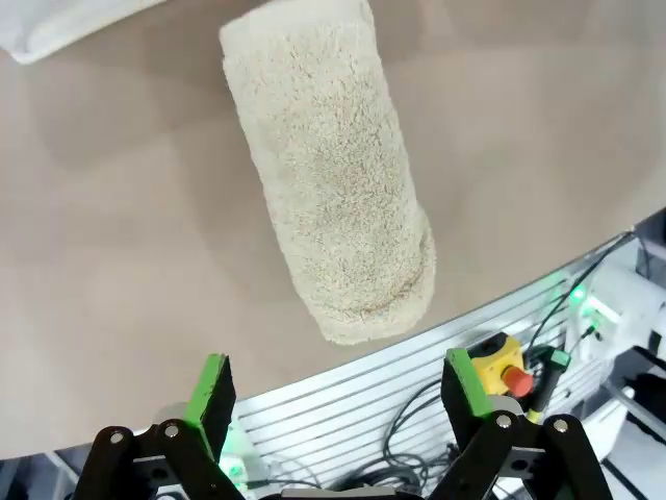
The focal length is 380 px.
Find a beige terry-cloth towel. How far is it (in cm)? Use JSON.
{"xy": [317, 115], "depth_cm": 17.9}
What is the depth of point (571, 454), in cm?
7.3
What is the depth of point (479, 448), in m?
0.084
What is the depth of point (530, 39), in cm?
27.3
